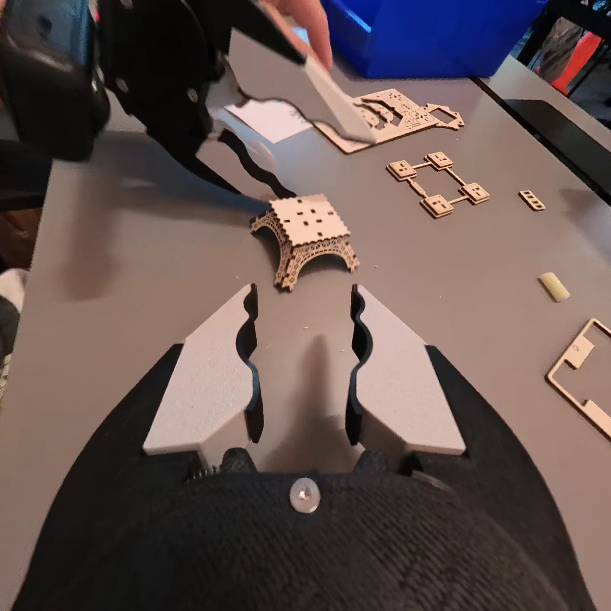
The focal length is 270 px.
Between the surface at x=350, y=277 and the grey table at x=142, y=260, how far is it? Answer: 158 mm
Between the surface at x=523, y=94 and the emptied frame sheet at x=585, y=380, how far is it? Answer: 518 mm
Between the small slotted strip at x=532, y=200 and the blue bin at x=416, y=30, how far is it? Answer: 280 mm
Between the cream block at x=554, y=286 and the surface at x=327, y=304, how far is it? Answer: 203 mm
